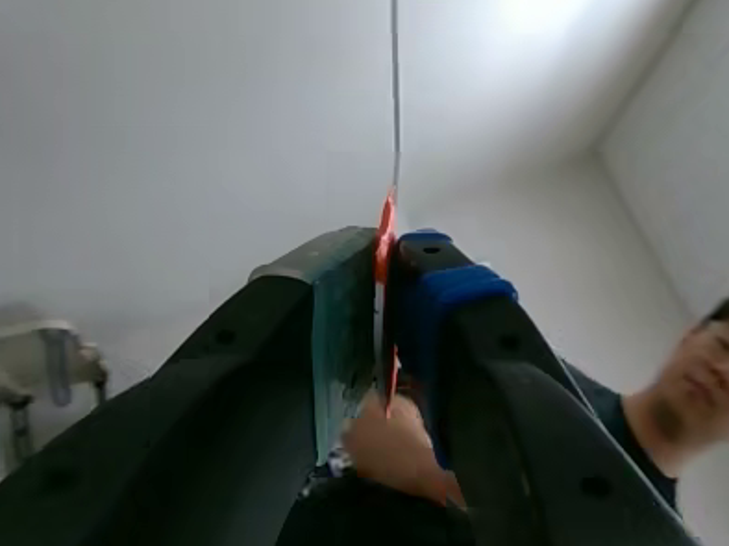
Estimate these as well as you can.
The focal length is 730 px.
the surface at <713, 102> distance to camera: 1.86 m
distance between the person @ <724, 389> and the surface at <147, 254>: 1.56 m
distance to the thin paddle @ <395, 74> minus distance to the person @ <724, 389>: 0.82 m
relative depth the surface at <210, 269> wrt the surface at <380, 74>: 0.63 m
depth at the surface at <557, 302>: 2.48 m
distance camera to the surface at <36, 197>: 1.55 m
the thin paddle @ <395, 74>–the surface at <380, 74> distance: 0.04 m
